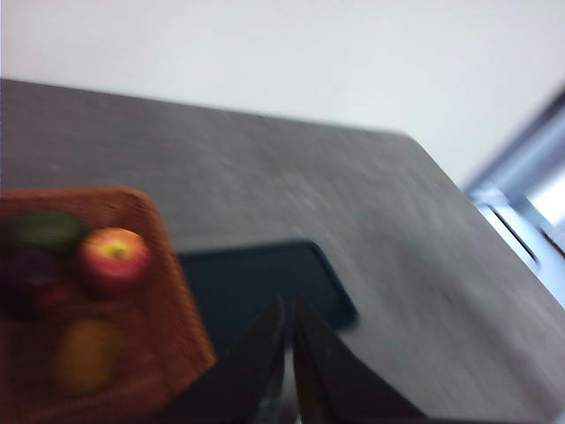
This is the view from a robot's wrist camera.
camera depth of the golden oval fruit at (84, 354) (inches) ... 14
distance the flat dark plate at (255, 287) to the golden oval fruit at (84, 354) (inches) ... 10
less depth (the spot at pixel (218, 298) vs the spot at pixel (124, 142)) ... spot at pixel (218, 298)
